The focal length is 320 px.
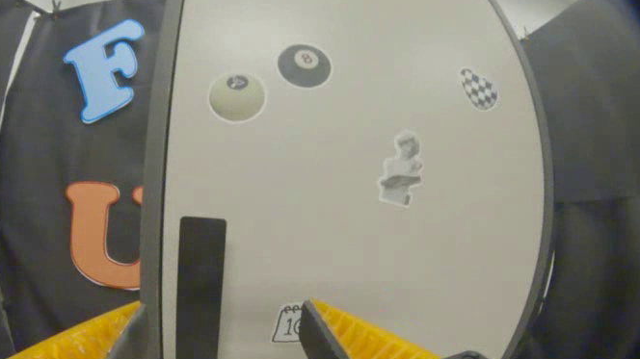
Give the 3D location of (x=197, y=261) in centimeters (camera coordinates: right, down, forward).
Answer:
(-8.6, 6.9, 20.9)

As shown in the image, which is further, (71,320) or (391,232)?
(71,320)

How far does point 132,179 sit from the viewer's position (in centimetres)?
79.1

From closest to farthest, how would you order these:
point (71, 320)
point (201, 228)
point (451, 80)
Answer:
point (201, 228), point (451, 80), point (71, 320)

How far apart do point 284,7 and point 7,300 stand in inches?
53.57

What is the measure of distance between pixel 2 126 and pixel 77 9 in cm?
64.7

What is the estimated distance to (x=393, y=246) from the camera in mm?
241

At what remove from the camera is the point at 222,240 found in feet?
0.707

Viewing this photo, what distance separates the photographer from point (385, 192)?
0.245 meters

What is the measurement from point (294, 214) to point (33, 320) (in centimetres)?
119.1

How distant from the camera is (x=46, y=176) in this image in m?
0.749

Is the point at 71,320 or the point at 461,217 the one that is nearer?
the point at 461,217

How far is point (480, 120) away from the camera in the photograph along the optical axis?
266mm

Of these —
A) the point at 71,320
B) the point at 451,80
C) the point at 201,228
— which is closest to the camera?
the point at 201,228

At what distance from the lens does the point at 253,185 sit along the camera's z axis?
22.9 cm

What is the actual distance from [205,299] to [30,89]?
1237 mm

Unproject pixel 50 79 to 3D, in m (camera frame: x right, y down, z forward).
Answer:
(-0.934, -0.456, 0.786)

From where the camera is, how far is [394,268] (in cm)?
24.0

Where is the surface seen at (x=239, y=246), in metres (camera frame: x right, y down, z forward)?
(-0.057, 0.057, 0.222)

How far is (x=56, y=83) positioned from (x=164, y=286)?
43.64 inches

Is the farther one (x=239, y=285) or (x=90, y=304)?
(x=90, y=304)

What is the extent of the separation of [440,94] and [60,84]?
1.170 meters

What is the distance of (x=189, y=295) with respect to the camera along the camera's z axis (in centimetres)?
20.3
